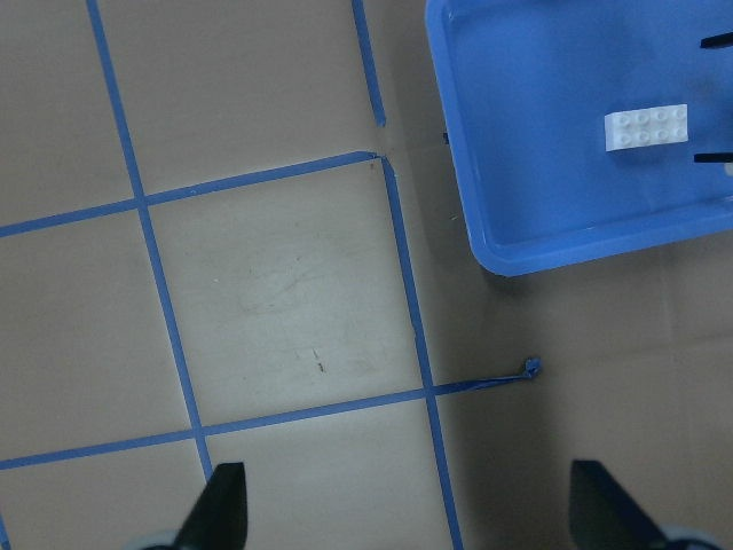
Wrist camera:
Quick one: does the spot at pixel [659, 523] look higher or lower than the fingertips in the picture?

In the picture, the spot at pixel [659, 523] appears lower than the fingertips.

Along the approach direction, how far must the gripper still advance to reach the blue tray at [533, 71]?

The blue tray: 13.7 inches.

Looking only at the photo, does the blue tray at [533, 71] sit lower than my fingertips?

No.

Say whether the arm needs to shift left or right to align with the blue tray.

Right.

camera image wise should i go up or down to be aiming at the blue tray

The gripper should go up.

